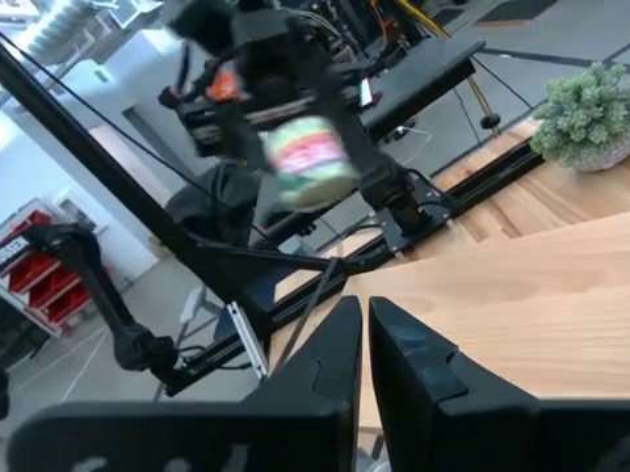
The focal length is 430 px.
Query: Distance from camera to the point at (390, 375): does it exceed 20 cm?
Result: No.
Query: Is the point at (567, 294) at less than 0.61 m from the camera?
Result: Yes.
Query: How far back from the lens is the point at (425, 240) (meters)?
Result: The camera is 0.77 m from the point at (425, 240).
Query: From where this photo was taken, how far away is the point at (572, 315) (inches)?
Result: Depth: 12 in.
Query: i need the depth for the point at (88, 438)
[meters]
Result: 0.04 m from the camera.
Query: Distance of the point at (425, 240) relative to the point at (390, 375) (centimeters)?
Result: Around 71 cm.
